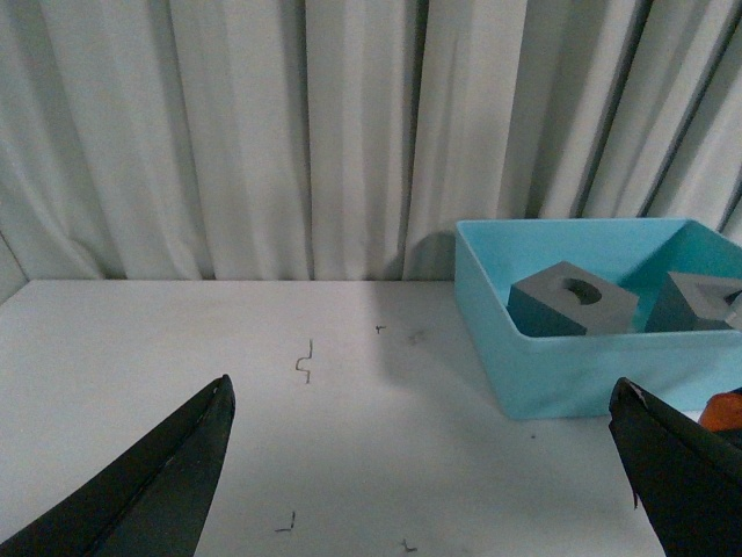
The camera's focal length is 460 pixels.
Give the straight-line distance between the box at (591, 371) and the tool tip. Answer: My estimate: 13.5 in.
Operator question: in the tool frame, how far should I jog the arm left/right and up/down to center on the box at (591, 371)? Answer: Move 7.0 in right and 7.5 in down.
